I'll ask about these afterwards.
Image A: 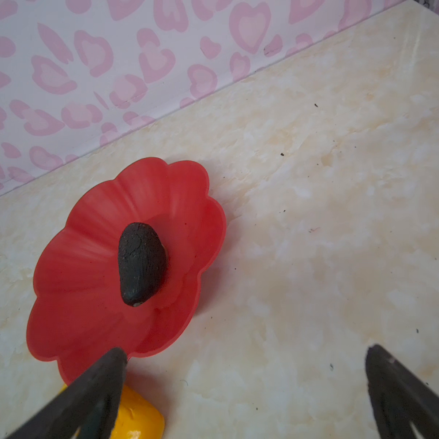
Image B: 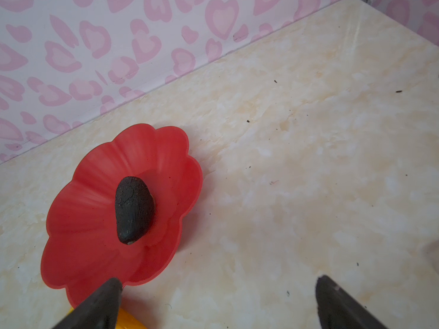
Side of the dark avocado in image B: left.
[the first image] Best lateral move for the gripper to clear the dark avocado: right.
